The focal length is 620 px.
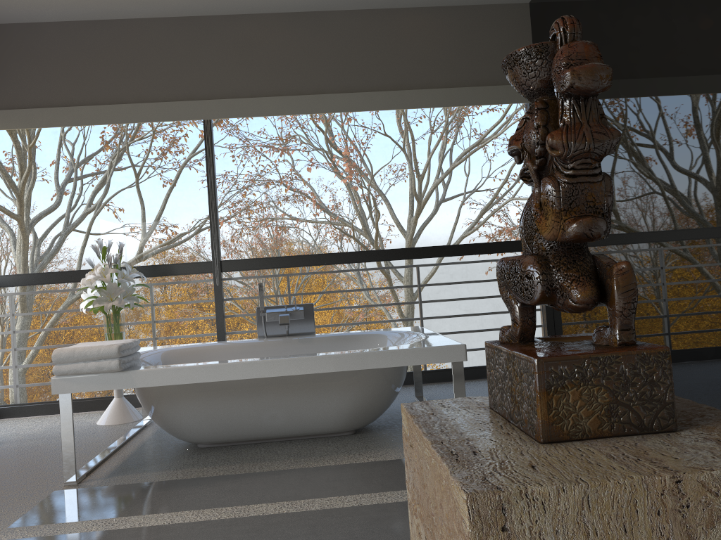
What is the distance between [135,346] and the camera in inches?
123

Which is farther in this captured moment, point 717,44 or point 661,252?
point 661,252

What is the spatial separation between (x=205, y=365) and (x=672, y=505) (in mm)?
2700

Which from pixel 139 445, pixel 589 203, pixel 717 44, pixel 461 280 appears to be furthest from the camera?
pixel 461 280

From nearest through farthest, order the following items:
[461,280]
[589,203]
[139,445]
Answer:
[589,203], [139,445], [461,280]

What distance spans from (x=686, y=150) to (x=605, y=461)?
3077mm

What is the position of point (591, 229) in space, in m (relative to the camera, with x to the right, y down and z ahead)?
(0.20, -0.03, 0.55)

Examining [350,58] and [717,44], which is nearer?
[717,44]

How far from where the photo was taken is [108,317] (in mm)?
4272

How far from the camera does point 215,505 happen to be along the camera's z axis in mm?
2471

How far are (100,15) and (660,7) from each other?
3882mm

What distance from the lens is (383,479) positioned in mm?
2635

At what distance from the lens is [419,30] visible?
16.4 ft

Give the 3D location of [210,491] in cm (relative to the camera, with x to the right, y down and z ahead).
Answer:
(-64, 97, 265)

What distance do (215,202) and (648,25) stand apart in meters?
3.17

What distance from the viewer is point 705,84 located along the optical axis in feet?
9.56

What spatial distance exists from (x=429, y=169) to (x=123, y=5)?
44.8 ft

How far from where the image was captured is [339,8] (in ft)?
16.1

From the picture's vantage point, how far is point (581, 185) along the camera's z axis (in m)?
0.56

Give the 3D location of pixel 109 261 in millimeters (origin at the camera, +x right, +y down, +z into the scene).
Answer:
(-1701, -13, 4230)

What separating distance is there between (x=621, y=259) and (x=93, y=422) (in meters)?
3.65

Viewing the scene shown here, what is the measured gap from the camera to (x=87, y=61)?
480 centimetres

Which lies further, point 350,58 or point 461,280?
point 461,280
